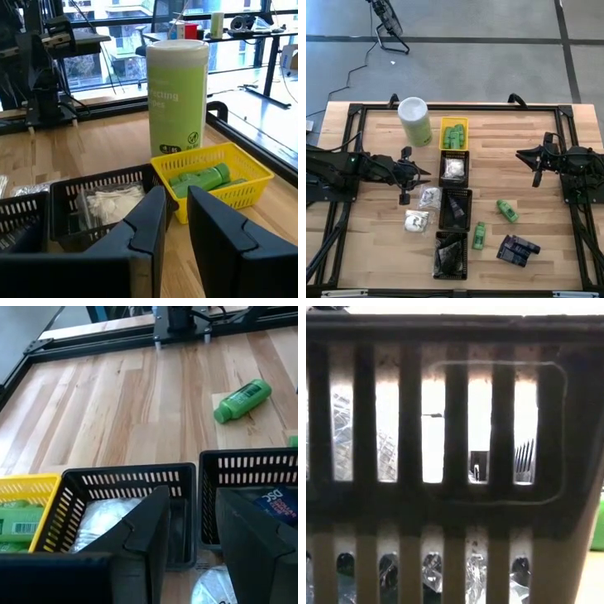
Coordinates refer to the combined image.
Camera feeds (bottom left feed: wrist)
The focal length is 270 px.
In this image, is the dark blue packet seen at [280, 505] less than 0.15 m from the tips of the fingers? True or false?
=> False
